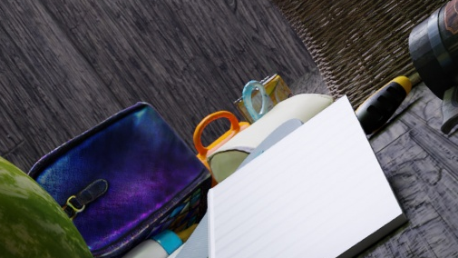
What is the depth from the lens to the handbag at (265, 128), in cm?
87.0
